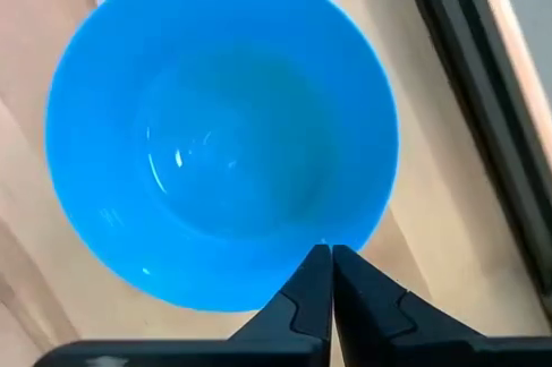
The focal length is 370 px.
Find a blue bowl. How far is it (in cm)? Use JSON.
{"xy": [223, 137], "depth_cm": 16.6}
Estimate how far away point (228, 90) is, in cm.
16.2
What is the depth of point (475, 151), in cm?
18.2
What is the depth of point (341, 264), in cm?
9.1
